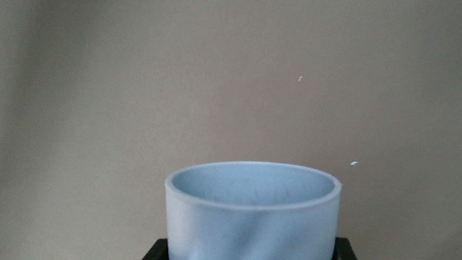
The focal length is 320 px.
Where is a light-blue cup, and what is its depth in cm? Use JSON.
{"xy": [252, 224], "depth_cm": 11.6}
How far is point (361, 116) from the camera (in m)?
0.472
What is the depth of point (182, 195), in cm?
12.0
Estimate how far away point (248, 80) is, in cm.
47.4
